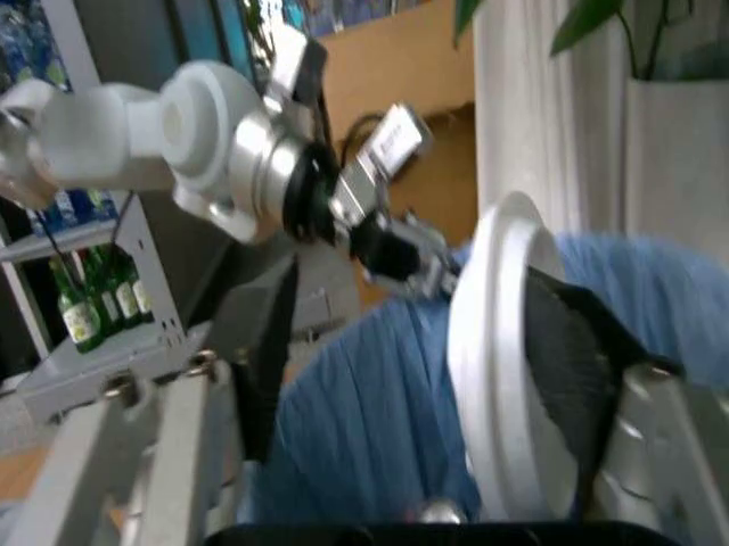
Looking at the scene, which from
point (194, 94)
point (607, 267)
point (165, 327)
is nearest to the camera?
point (607, 267)

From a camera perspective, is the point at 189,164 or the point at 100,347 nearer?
the point at 189,164

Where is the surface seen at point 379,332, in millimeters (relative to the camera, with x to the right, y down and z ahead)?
(14, 33, 275)

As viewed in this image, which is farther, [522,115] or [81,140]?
[522,115]

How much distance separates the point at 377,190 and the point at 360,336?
3.23 inches

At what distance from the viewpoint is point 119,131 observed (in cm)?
36.7

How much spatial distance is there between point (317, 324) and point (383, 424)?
783 millimetres

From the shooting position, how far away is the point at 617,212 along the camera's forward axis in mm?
648

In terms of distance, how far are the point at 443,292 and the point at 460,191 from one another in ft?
2.086

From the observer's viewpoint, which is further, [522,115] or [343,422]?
[522,115]

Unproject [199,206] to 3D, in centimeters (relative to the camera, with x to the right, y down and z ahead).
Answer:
(-15.7, -5.0, 36.1)

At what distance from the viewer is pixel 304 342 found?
1026 millimetres

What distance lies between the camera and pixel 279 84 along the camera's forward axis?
307 millimetres

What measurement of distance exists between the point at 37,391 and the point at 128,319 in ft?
0.829

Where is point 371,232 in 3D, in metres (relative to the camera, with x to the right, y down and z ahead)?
(0.008, -0.023, 0.276)

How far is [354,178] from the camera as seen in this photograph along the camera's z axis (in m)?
0.283

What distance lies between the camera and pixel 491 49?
0.619 meters

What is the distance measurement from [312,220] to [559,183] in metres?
0.486

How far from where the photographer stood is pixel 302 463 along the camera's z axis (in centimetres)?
23.6

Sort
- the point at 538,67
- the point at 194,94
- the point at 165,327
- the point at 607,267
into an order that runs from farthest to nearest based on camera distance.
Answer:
1. the point at 165,327
2. the point at 538,67
3. the point at 194,94
4. the point at 607,267

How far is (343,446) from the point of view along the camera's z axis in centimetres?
24.9

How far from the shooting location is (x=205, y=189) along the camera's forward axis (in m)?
0.342
